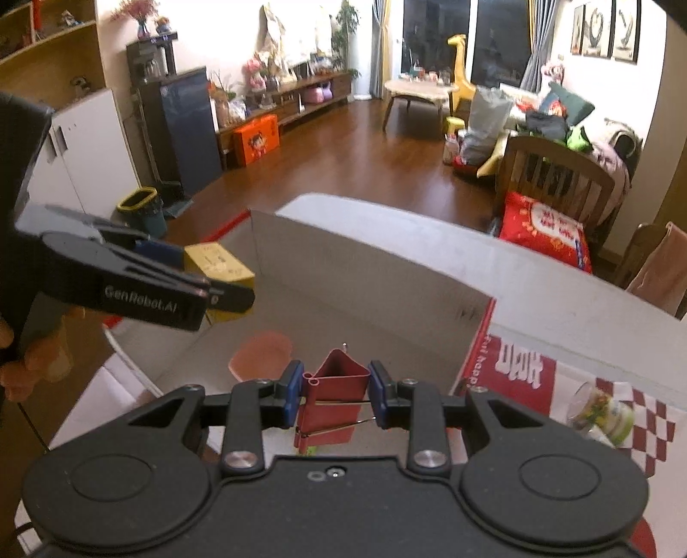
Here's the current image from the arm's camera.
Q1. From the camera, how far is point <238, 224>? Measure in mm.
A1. 345

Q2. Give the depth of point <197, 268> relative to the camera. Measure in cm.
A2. 20.7

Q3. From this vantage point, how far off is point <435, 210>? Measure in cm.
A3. 191.8

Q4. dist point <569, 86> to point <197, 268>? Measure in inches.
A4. 178.1

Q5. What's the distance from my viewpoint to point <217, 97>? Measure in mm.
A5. 2056

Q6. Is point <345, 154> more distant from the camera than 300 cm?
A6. No

